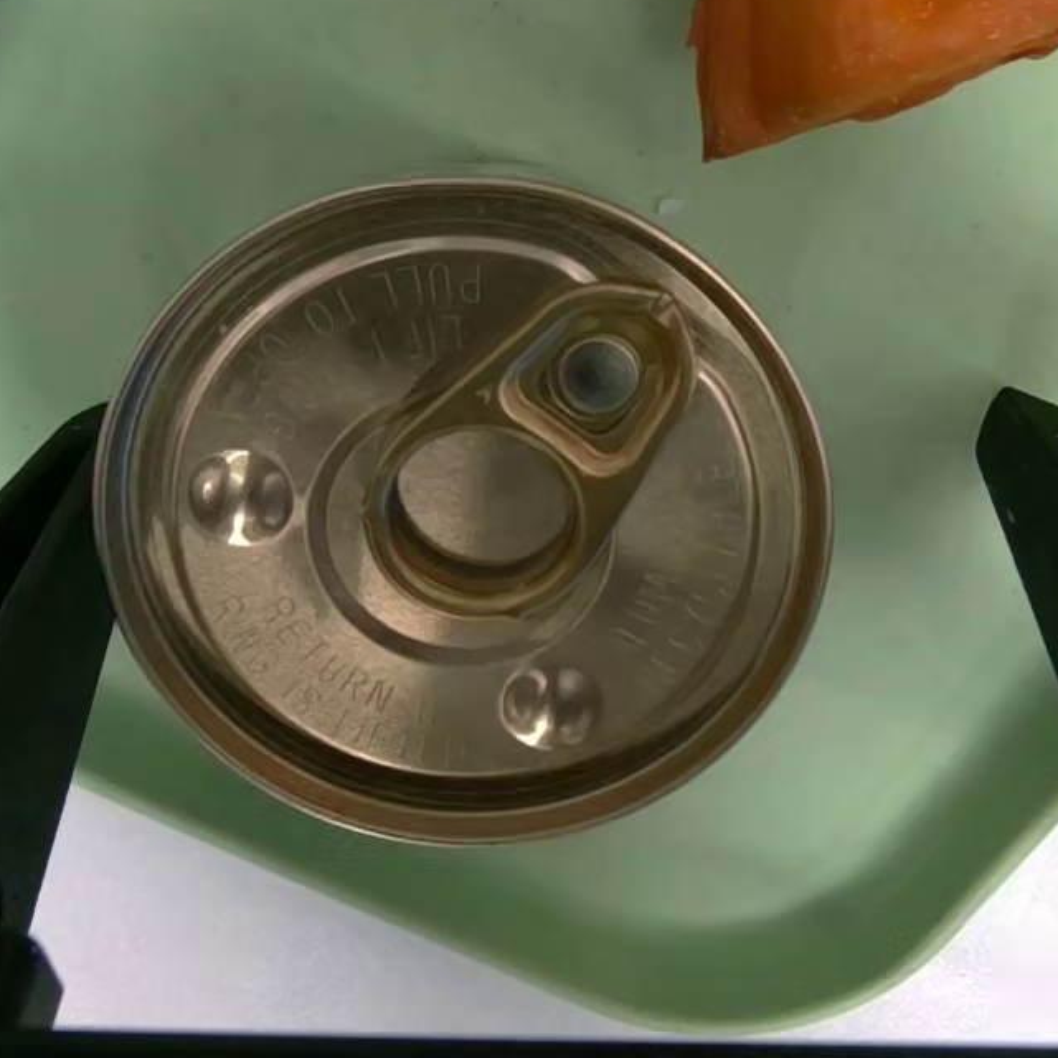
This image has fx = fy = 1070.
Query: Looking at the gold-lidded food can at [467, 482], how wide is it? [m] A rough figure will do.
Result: 0.07 meters
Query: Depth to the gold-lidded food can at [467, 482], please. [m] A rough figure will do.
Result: 0.10 meters
